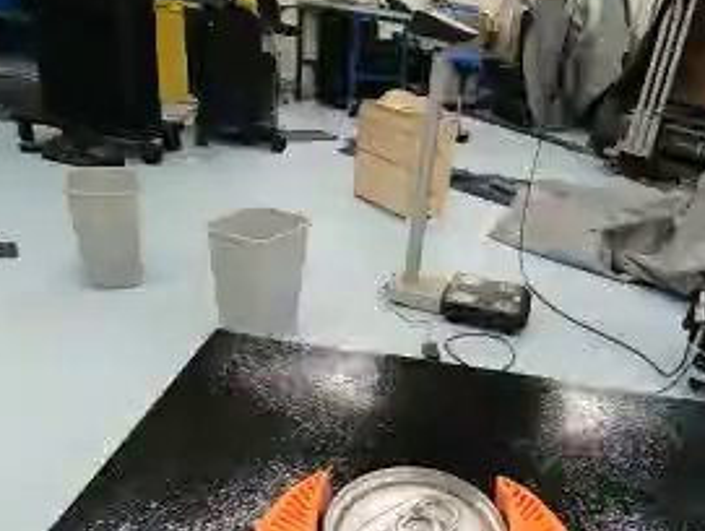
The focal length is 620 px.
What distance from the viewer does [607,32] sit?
7.448m

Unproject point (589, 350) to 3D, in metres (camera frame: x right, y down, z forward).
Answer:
(0.935, 0.329, 2.370)

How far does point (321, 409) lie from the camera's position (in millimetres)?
423

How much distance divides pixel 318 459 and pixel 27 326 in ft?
6.847

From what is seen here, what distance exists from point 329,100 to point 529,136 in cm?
220.7

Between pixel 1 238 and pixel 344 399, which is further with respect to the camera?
pixel 1 238

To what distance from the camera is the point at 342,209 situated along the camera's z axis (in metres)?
3.846

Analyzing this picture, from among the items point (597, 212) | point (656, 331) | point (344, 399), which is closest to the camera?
point (344, 399)

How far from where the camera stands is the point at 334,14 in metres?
6.911

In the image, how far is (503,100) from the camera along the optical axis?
7844 millimetres

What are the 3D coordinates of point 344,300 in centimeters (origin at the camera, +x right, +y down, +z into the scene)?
(-2.8, 15.4, 260.7)

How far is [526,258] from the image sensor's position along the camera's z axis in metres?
3.266

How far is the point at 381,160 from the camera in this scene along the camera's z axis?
3.701 m

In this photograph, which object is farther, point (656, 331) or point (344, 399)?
point (656, 331)

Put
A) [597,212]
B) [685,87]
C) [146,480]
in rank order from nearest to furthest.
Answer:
[146,480] < [597,212] < [685,87]

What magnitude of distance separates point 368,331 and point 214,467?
1.998m

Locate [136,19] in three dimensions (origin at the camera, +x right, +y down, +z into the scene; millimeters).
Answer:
(-1201, -1342, 4065)

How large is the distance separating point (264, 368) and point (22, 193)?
350.6 centimetres

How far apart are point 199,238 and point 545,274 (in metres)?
1.689

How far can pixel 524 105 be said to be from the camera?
25.291ft

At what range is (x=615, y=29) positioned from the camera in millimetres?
7447

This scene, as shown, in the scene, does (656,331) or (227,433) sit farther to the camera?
(656,331)

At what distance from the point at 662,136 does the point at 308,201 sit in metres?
3.401
